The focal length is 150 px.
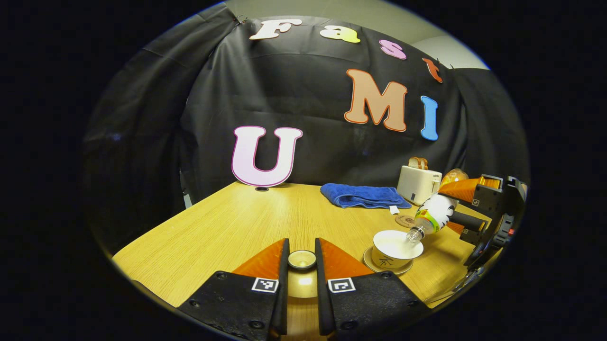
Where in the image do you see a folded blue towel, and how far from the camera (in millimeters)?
(363, 194), 511 millimeters

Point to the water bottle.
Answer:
[434, 215]

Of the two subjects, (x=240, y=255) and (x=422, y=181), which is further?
(x=422, y=181)

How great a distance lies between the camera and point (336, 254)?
0.368ft

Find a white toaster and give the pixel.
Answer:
[418, 184]

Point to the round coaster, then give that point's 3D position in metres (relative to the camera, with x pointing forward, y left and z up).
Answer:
[406, 220], at (0.351, -0.304, -0.153)

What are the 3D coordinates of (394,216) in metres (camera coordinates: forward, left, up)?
(0.394, -0.288, -0.149)

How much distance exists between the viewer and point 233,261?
0.17 m

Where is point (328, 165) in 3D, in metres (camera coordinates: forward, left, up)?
(0.680, -0.118, 0.049)

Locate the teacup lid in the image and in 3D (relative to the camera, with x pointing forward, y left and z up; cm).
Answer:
[302,258], at (11.1, 0.0, -8.1)

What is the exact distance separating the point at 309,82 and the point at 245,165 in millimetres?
496

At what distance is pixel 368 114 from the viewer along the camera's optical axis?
591 millimetres

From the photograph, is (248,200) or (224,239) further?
(248,200)

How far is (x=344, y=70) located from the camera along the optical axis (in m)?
0.52

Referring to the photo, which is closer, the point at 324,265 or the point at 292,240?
the point at 324,265

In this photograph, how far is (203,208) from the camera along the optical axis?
33.0cm

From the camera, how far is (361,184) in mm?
707

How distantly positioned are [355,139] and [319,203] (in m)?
0.37

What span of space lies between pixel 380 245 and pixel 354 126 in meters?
0.58

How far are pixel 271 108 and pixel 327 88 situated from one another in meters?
0.27

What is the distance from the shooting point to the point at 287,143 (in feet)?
2.11

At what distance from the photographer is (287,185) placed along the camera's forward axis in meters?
0.68

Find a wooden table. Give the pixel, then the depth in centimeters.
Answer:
[227,232], 25.4 centimeters
